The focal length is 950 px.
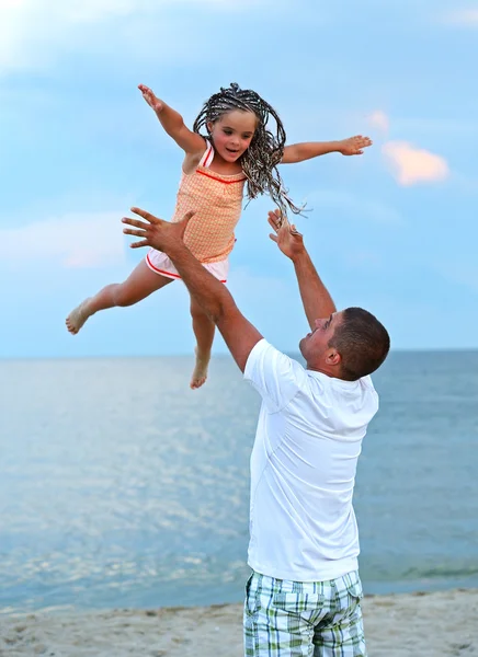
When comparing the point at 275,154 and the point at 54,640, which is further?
the point at 54,640

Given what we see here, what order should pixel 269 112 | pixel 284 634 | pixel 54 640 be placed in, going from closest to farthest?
pixel 284 634 → pixel 269 112 → pixel 54 640

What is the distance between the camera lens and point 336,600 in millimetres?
3631

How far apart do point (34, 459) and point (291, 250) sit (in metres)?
31.2

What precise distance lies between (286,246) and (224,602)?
9.10 meters

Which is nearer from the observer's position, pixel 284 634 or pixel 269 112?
pixel 284 634

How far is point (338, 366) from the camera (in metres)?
3.63

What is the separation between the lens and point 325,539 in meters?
3.64

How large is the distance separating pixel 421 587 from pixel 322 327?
10286mm

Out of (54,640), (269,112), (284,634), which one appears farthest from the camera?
(54,640)

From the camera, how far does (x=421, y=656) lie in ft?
28.8

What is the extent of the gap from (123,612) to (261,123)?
820 cm

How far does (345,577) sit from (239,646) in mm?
6245

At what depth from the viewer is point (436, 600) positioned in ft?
36.8

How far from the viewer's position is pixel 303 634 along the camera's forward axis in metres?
3.56

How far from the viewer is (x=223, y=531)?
698 inches

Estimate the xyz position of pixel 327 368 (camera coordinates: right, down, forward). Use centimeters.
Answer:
(34, 15, 365)

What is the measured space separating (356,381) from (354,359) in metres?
0.20

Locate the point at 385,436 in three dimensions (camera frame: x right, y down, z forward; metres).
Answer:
(5.70, 4.20, 37.06)

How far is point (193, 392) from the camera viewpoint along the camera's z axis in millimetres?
77250

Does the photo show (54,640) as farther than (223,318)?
Yes

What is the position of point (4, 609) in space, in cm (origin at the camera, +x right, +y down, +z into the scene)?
(-304, 366, 1238)

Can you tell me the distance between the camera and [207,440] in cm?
3781
